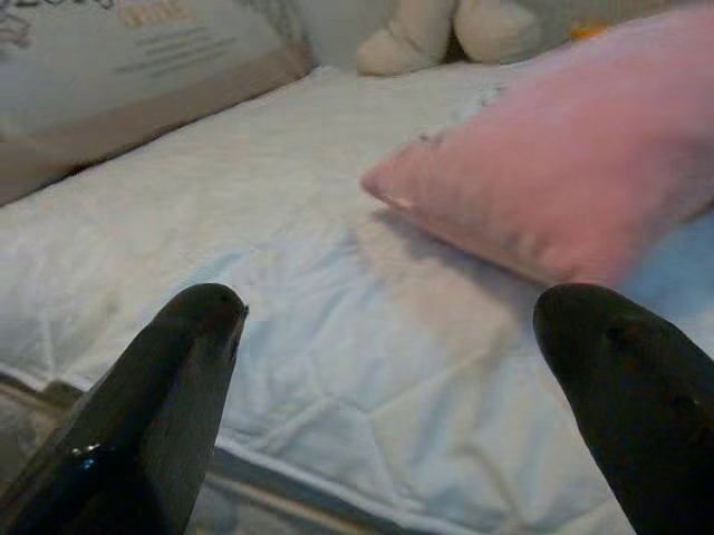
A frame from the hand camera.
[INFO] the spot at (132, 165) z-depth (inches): 33.5
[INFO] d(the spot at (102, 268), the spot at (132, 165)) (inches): 17.5
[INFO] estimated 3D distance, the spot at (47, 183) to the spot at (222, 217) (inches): 20.8
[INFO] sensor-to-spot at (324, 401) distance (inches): 11.6
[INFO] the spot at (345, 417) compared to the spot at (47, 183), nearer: spot at (345, 417)
